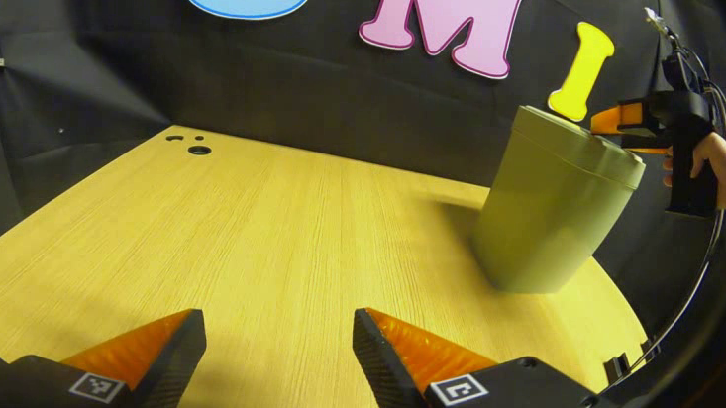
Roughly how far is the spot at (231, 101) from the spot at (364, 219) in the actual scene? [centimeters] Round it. ~43 cm
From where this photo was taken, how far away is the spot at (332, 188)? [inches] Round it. It's 26 in away.
